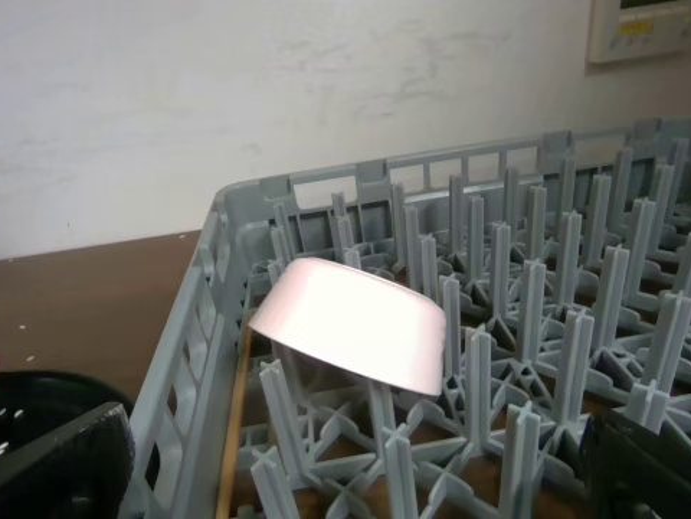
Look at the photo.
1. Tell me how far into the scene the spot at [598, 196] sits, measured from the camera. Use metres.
I'd say 0.403 m.
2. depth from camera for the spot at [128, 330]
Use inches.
Roughly 17.7 in.
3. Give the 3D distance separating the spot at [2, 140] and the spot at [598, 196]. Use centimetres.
They're about 66.5 cm apart.
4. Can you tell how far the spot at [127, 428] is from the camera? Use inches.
Roughly 3.7 in from the viewpoint.
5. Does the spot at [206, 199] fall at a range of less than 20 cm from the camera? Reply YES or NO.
NO
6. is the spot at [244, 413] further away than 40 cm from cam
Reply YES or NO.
NO
